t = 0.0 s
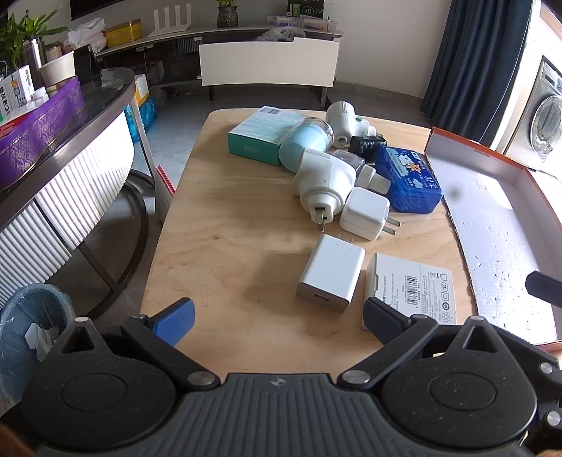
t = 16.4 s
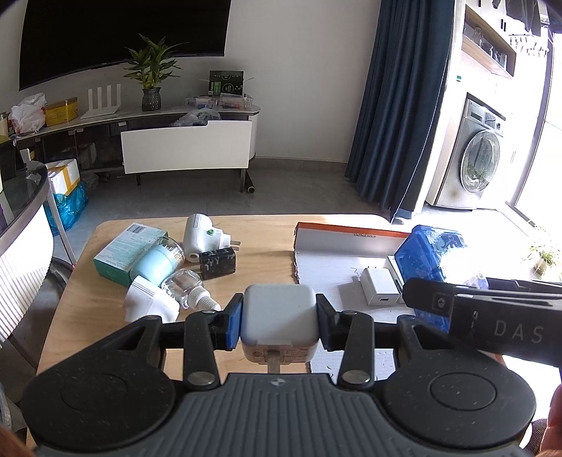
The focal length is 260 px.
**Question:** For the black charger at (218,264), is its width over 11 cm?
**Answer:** Nope

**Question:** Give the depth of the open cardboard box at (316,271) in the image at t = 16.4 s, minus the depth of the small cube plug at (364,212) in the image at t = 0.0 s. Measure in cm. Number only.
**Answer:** 14.0

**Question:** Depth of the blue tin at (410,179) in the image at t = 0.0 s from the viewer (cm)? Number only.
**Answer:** 25.0

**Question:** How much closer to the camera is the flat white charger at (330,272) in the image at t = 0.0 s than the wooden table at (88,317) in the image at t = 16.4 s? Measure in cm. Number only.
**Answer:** 6.0

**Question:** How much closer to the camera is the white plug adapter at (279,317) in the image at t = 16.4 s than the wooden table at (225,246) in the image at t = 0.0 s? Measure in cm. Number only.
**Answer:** 10.4

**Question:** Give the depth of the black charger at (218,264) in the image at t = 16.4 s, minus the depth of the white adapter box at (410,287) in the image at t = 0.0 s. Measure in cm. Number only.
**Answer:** 14.2

